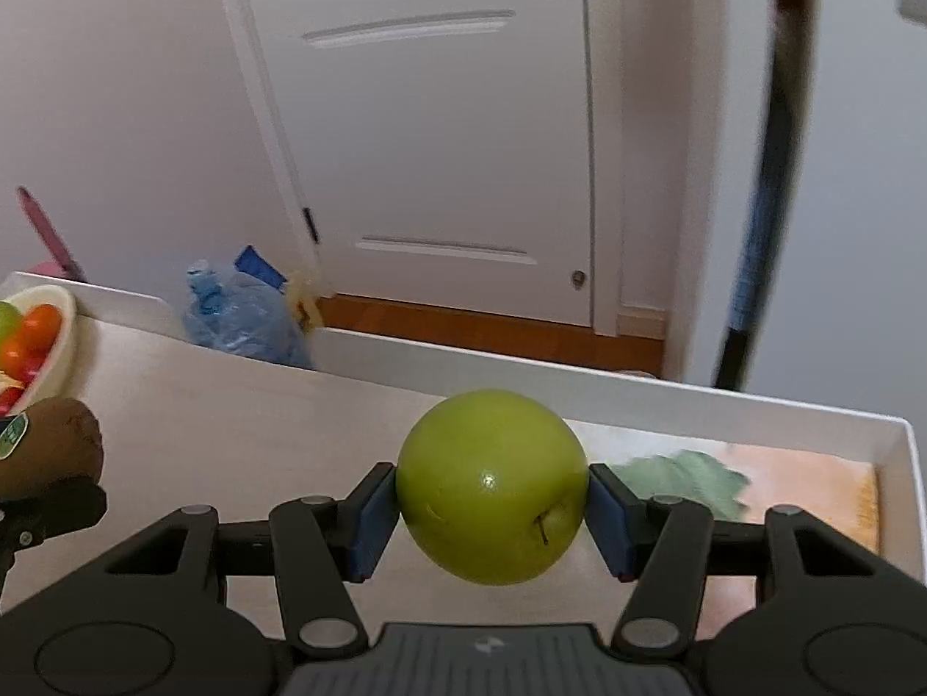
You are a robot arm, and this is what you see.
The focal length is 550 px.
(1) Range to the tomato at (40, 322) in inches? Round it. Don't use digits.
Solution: Eleven inches.
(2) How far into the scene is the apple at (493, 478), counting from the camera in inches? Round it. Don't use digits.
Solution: Four inches.
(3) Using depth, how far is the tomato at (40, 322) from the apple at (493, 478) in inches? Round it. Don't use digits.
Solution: Fourteen inches.
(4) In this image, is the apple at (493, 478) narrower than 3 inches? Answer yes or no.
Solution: Yes.
